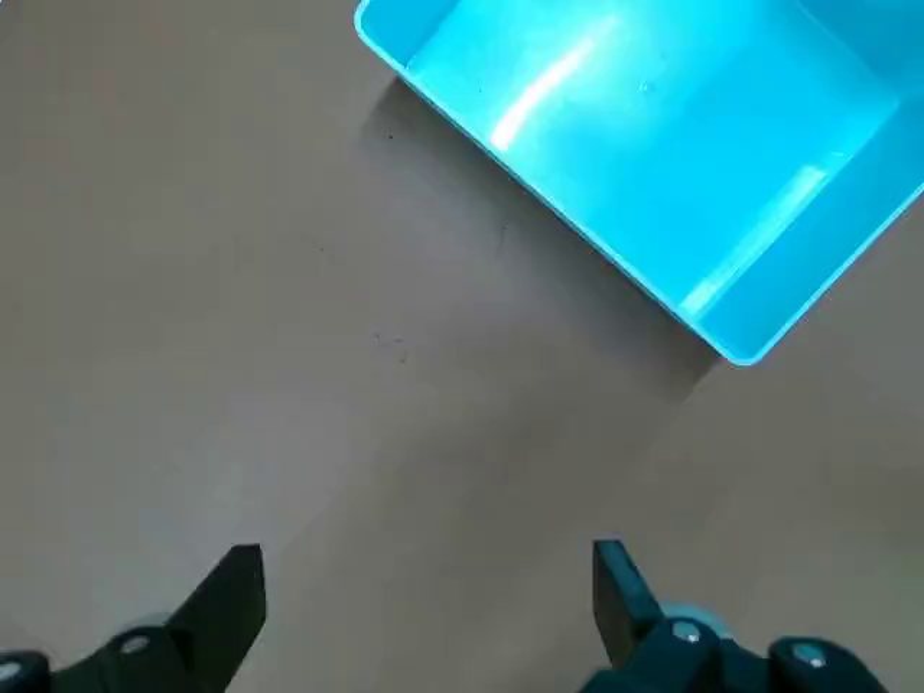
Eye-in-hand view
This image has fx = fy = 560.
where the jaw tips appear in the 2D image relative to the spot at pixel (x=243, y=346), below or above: below
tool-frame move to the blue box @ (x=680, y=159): 17.2 centimeters right, then 16.6 centimeters up, then 28.8 centimeters forward
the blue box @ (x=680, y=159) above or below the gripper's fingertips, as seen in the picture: above
